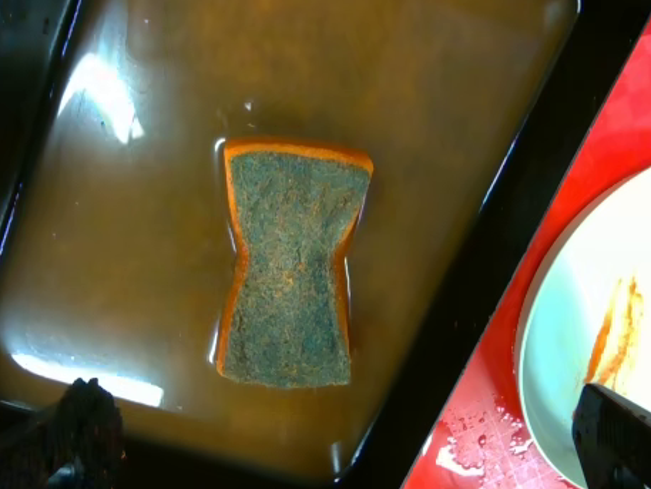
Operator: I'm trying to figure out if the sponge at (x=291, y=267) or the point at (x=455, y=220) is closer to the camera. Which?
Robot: The sponge at (x=291, y=267)
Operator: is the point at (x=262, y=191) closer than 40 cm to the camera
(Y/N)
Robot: Y
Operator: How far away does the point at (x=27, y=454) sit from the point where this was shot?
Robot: Roughly 7.2 cm
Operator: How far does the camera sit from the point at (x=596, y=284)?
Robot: Roughly 21.7 cm
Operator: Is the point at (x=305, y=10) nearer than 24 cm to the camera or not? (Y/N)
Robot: Y
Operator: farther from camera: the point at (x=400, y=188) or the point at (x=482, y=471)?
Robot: The point at (x=482, y=471)
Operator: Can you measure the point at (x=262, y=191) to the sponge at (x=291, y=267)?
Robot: Roughly 2.9 cm
